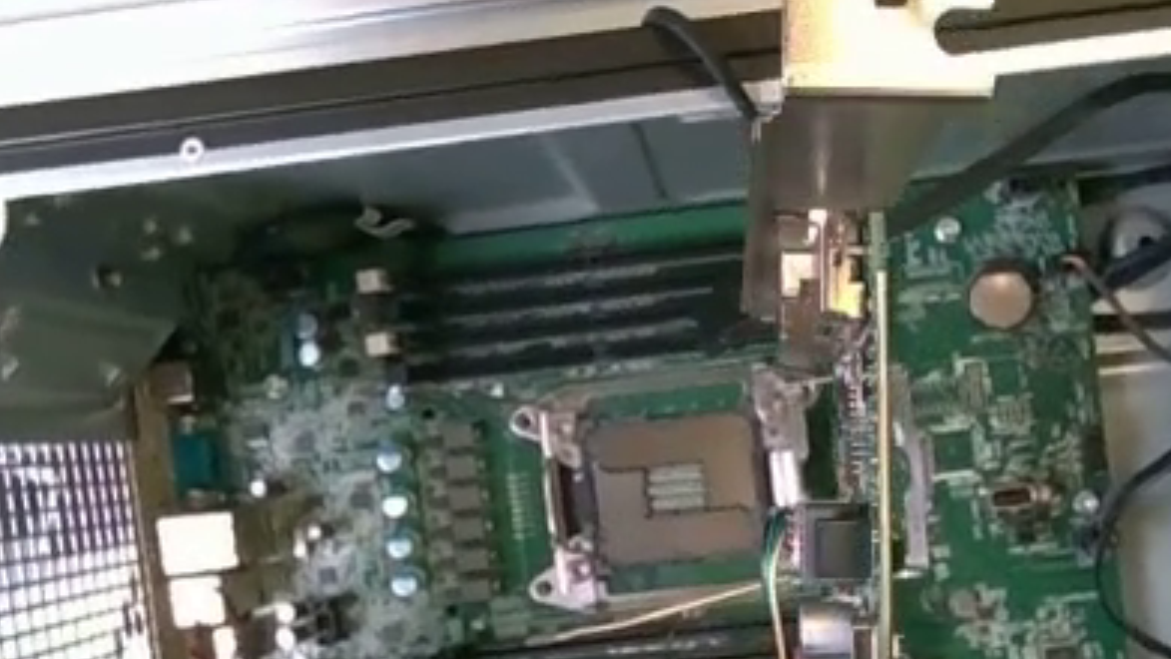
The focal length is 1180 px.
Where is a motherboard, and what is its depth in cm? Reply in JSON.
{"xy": [573, 525], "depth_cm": 39.0}
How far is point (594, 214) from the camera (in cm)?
38.3
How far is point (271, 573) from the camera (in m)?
0.395
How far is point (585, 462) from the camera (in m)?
0.390
